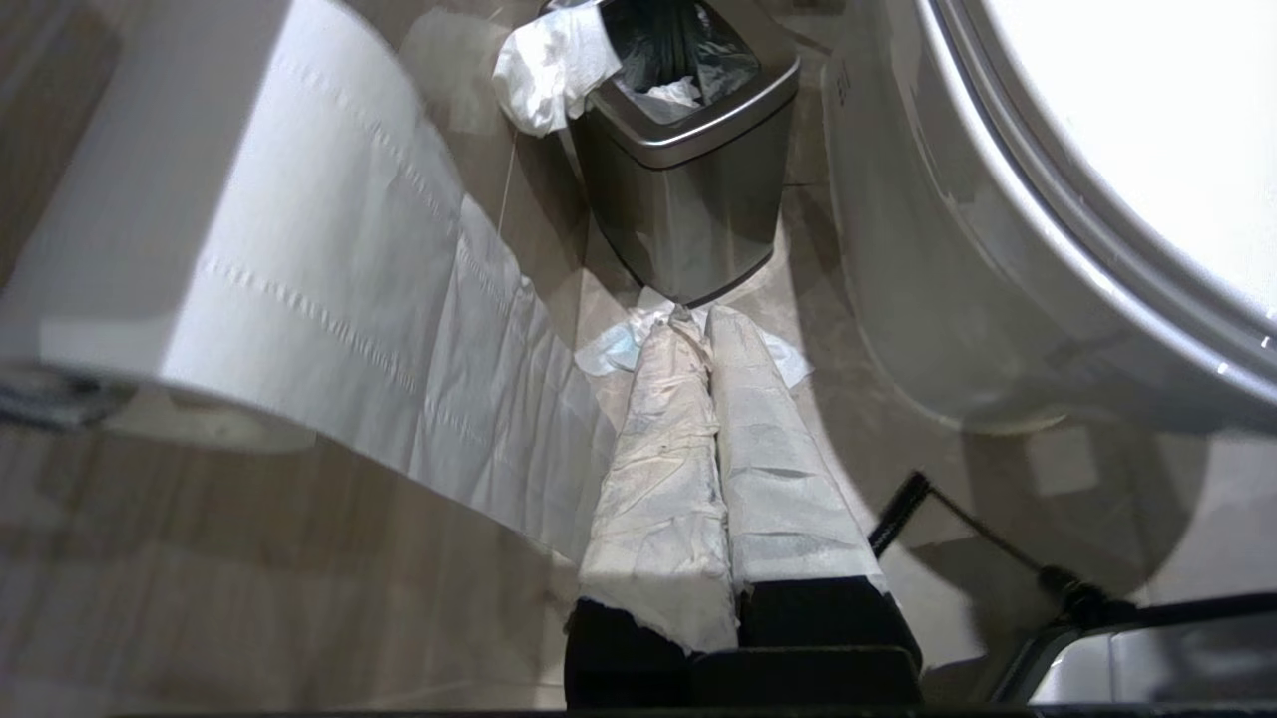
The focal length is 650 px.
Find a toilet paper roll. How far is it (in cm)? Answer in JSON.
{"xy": [267, 285], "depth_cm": 14.3}
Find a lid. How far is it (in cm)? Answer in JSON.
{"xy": [1132, 93], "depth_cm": 31.3}
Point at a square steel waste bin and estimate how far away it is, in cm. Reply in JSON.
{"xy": [684, 178], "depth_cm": 59.2}
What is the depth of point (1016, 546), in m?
0.62
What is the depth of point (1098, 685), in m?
0.40
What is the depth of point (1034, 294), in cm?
37.0
